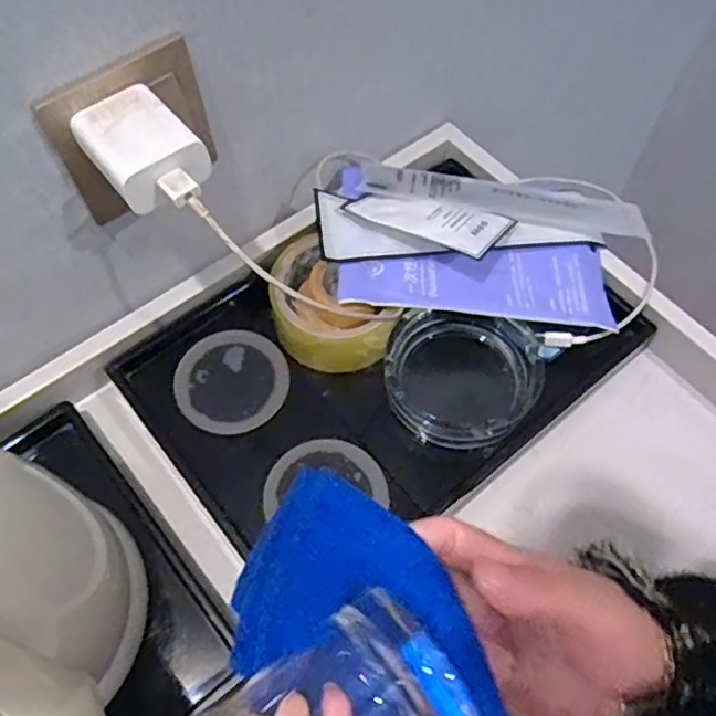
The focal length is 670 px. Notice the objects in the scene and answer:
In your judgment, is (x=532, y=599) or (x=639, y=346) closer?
(x=532, y=599)

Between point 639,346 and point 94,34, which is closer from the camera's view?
point 94,34

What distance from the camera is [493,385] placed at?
1.606 ft

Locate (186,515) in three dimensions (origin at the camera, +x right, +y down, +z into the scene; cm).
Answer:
(-11.2, 10.3, 43.6)

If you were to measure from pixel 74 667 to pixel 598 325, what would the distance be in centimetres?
36.7

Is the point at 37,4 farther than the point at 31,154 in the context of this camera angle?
No

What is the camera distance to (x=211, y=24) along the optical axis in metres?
0.356

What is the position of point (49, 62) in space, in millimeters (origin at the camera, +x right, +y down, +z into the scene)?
(-145, -138, 313)

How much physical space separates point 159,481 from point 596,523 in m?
0.291

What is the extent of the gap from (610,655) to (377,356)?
0.257m

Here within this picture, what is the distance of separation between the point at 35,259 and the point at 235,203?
14.0cm

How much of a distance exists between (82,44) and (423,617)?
30.0cm

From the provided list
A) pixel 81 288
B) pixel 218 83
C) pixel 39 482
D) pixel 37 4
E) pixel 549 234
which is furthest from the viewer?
pixel 549 234

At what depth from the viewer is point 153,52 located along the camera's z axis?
1.122ft

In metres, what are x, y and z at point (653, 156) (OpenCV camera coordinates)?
(0.387, -0.264, 0.875)

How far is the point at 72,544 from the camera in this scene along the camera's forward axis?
0.345 metres

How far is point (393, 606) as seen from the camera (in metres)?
0.261

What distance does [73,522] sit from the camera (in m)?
0.353

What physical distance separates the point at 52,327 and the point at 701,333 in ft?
1.443

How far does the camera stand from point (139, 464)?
45.4 cm

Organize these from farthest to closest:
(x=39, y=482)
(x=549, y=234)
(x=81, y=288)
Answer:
1. (x=549, y=234)
2. (x=81, y=288)
3. (x=39, y=482)

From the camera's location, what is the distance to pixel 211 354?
463 millimetres

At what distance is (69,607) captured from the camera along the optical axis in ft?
1.064
